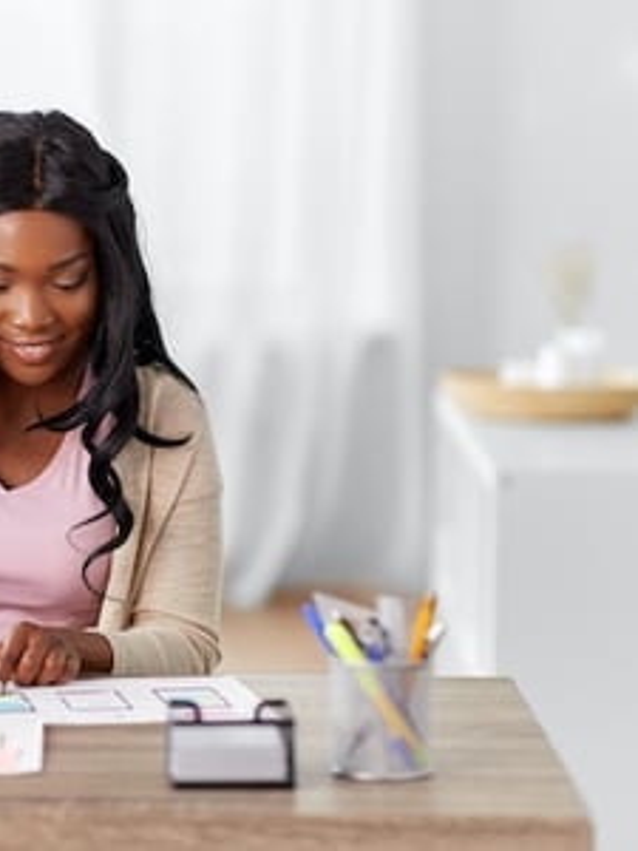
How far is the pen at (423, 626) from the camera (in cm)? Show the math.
Edges: (429, 592), (417, 661)
Real span parallel to the image plane ≈ 6.0 cm
Apparent span = √((429 - 417)² + (661 - 592)²) = 70 px
Focal length ≈ 2550 px
Distance = focal length · real span / apparent span = 2550 · 6.0 / 70 = 218.6 cm
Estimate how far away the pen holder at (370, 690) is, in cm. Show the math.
Edges: (341, 619), (348, 777)
Real span parallel to the image plane ≈ 13.2 cm
Apparent span = √((348 - 341)² + (777 - 619)²) = 158 px
Distance = focal length · real span / apparent span = 2550 · 13.2 / 158 = 213.0 cm
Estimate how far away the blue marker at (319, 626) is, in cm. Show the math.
Edges: (303, 603), (337, 656)
Real span parallel to the image plane ≈ 5.4 cm
Apparent span = √((337 - 303)² + (656 - 603)²) = 63 px
Distance = focal length · real span / apparent span = 2550 · 5.4 / 63 = 218.6 cm
